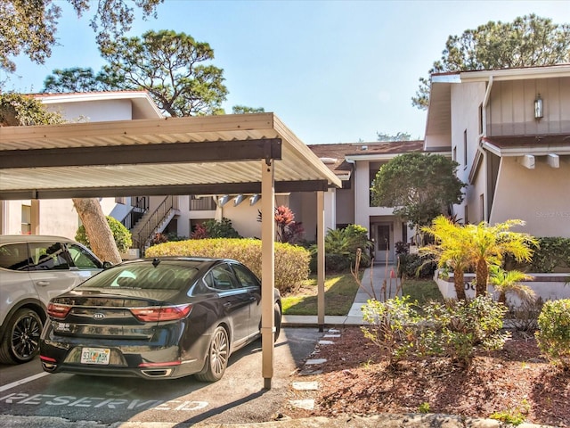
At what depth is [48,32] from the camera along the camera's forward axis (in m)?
12.1

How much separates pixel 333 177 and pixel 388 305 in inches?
157

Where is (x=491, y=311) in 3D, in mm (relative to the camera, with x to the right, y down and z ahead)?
(2341, 1107, 5543)

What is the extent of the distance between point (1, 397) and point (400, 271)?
39.9 ft

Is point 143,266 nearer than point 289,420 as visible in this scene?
No

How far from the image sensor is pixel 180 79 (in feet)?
104

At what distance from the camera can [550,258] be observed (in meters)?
11.2

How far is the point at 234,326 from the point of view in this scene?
256 inches

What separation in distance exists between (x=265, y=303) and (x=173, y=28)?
28.7m

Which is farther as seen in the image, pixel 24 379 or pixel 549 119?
pixel 549 119

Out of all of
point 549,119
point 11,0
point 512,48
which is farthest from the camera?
point 512,48

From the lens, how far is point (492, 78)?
517 inches

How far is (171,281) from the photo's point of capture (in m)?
6.02

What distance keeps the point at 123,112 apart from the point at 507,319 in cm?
1703

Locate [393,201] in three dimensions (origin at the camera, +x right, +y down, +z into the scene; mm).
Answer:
(3758, -449, 16953)

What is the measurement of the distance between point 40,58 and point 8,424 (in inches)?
406

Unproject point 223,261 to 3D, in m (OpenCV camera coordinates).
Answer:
(-0.89, 0.68, 7.00)

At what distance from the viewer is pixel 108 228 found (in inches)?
541

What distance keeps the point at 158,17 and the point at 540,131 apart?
10.8 m

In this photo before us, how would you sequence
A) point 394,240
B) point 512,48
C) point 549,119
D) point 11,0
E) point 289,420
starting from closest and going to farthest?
point 289,420 < point 11,0 < point 549,119 < point 394,240 < point 512,48

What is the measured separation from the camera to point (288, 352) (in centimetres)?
748

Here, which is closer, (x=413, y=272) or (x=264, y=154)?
(x=264, y=154)

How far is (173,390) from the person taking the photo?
5.71 m
